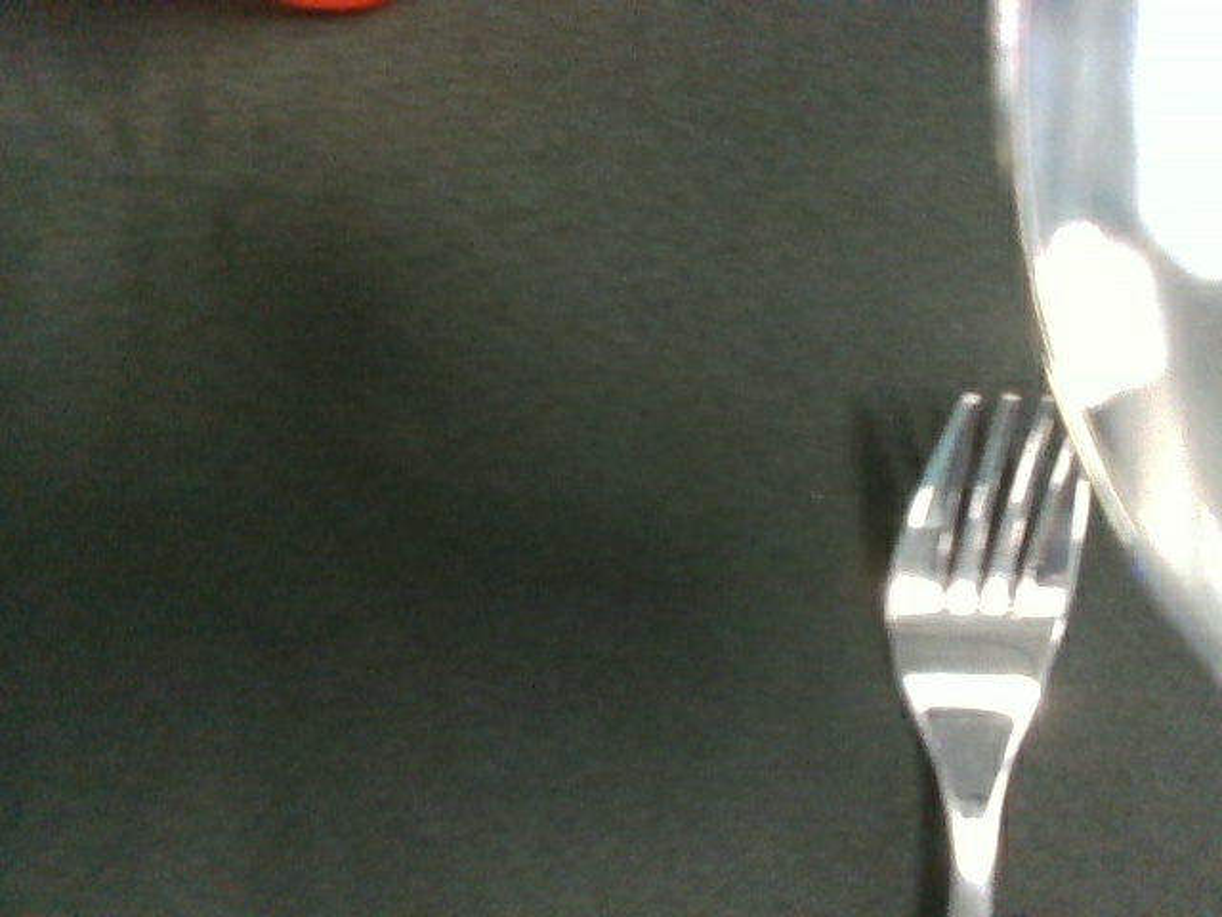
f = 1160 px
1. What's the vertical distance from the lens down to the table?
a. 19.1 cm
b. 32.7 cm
a. 19.1 cm
